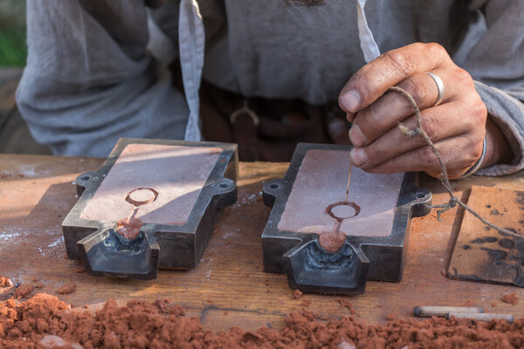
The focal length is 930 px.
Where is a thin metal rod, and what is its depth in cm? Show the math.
Pixel: (348, 182)
Edges: (346, 201), (350, 162)
Size in pixels = sqrt((350 - 346)^2 + (201 - 162)^2) = 39 px
Real size: about 2.6 cm
Depth = focal length * real size / size in pixels = 930 * 2.6 / 39 = 62.0 cm
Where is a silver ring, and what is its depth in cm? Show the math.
Pixel: (438, 87)
Edges: (434, 73), (440, 102)
Size in pixels = sqrt((440 - 434)^2 + (102 - 73)^2) = 30 px
Real size: about 1.9 cm
Depth = focal length * real size / size in pixels = 930 * 1.9 / 30 = 58.9 cm
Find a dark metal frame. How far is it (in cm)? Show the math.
Pixel: (149, 236)
Edges: (67, 256), (235, 186)
Size in pixels = sqrt((235 - 67)^2 + (256 - 186)^2) = 182 px
Real size: about 11.3 cm
Depth = focal length * real size / size in pixels = 930 * 11.3 / 182 = 57.7 cm
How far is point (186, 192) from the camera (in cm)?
61.1
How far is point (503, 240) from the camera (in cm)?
58.3
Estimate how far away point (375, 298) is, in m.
0.554
